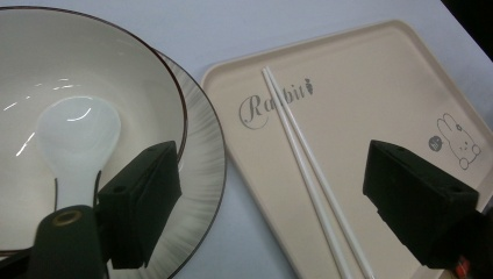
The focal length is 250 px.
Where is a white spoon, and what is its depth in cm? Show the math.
Position in the image: (74, 137)
Opposite edges: (68, 97), (94, 182)
Size in the image = √((94 - 68)² + (182 - 97)²) = 89 px
True size ≈ 6.1 cm
Depth = focal length × true size / size in the image = 250 × 6.1 / 89 = 17.1 cm
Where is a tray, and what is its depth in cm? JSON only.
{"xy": [372, 74], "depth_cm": 32.4}
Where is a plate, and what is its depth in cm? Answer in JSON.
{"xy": [204, 174], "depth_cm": 17.7}
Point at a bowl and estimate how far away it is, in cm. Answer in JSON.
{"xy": [87, 70], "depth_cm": 15.8}
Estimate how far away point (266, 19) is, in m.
0.291
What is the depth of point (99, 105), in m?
0.179
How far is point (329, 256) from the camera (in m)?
0.208
